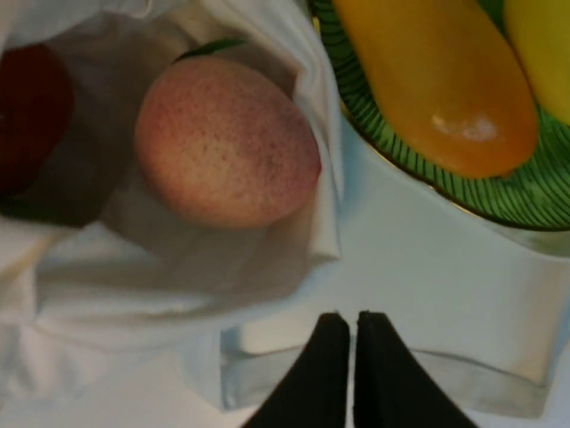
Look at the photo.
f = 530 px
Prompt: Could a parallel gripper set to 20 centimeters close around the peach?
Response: yep

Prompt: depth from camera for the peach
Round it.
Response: Maybe 21 centimeters.

